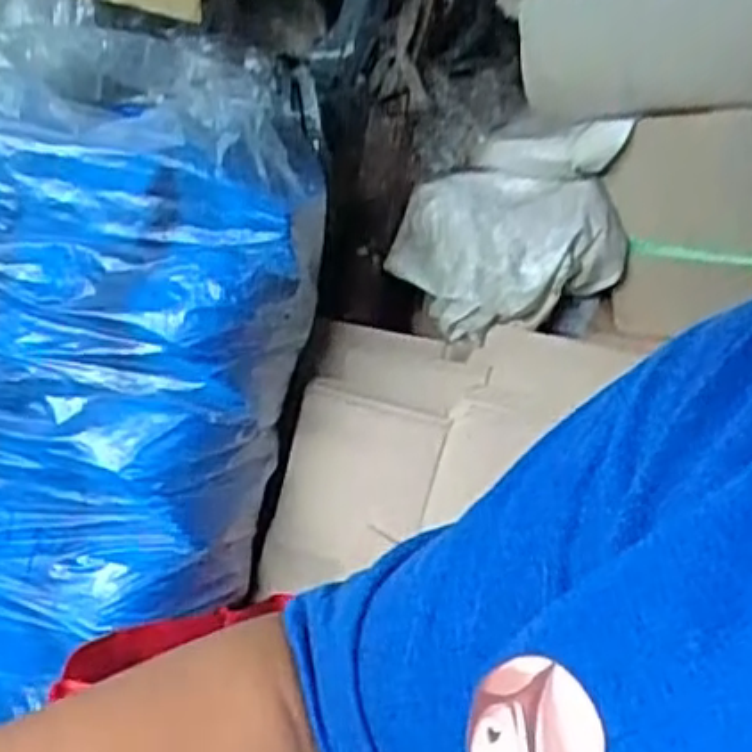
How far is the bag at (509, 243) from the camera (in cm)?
71.2
